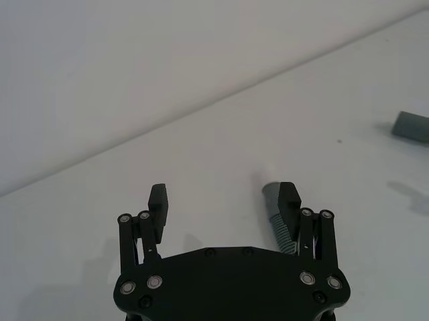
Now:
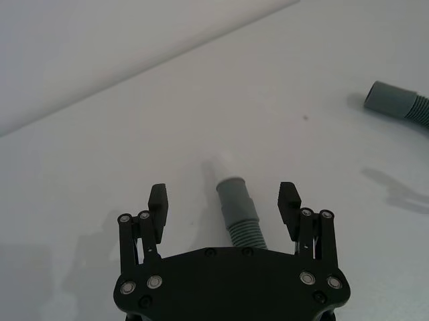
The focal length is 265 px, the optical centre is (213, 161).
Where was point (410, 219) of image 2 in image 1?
out of view
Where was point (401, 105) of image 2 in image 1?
[425, 131]
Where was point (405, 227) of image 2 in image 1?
out of view
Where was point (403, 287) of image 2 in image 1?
out of view
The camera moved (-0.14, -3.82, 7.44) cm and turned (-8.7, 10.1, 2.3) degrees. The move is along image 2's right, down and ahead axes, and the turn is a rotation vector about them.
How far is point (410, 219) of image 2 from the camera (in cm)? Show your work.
In image 1: out of view, so can't triangulate
Depth by eye ~ 23.4 cm
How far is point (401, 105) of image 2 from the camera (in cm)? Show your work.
In image 1: (425, 131)
Lens distortion: small
Corrected for the turn = (425, 131) rotated by (8.7, -10.1, -2.3) degrees = (360, 88)
Disparity in x = 360 - 401 = -41 px
Pixels from centre = 360 - 213 = 147 px
Depth = (focal length * move right - pixels from centre * move ahead) / disparity = (265 * (-0.14) - 147 * 7.44) / (-41) = (-37.1 - 1093.68) / (-41) = -1130.78 / (-41) = 27.6 cm
